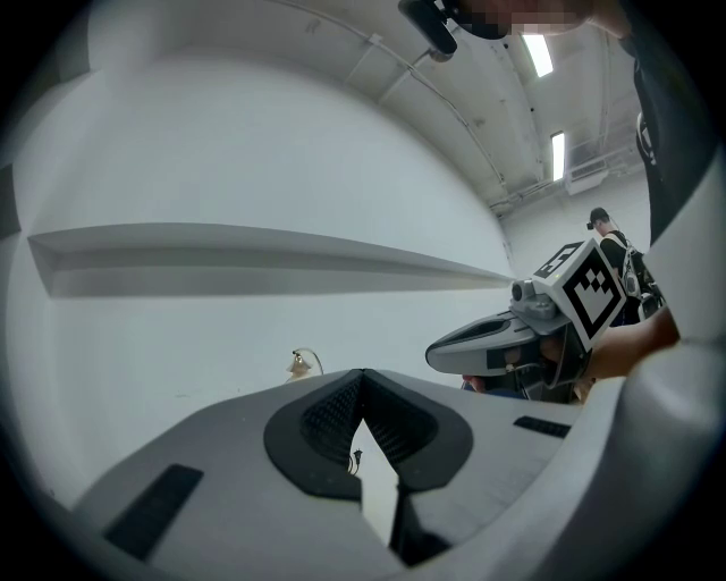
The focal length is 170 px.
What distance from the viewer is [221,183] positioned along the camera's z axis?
1.091 ft

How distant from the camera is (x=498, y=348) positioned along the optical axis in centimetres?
11.8

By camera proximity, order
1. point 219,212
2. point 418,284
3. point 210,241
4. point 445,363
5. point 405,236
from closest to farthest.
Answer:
point 445,363 → point 219,212 → point 210,241 → point 405,236 → point 418,284

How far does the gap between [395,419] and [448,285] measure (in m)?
1.269

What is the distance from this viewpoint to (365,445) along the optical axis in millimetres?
555

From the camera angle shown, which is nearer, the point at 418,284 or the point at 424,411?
the point at 424,411

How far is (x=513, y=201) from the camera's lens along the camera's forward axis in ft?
8.652

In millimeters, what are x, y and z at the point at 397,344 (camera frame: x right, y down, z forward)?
(166, 269, 773)

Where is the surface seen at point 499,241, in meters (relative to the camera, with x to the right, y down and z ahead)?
(2.413, -0.814, 2.483)

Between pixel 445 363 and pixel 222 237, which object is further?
pixel 222 237

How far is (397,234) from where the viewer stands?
0.693 metres

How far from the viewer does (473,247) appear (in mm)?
1319

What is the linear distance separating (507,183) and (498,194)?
285 millimetres

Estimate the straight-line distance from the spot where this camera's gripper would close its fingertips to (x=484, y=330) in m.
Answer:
0.149

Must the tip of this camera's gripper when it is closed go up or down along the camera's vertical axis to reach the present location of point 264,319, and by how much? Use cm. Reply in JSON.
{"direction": "down", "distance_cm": 4.6}

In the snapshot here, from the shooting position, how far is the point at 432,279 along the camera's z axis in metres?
1.064

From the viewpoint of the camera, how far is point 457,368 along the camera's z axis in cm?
14.7

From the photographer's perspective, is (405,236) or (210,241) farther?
(405,236)

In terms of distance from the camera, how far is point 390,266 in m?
0.853

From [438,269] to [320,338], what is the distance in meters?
0.916

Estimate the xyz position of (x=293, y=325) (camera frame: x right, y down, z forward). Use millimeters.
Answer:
(-226, 124, 531)

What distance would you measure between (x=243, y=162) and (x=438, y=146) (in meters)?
2.302

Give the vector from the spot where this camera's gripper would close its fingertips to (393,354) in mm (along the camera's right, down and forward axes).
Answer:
(132, 254, 634)

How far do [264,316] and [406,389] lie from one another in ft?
1.705

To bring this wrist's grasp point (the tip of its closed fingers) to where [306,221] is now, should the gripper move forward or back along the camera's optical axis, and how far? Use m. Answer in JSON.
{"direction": "forward", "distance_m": 0.349}

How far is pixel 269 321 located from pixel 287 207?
0.347 metres

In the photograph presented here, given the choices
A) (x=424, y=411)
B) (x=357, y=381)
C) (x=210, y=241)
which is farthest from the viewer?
(x=210, y=241)
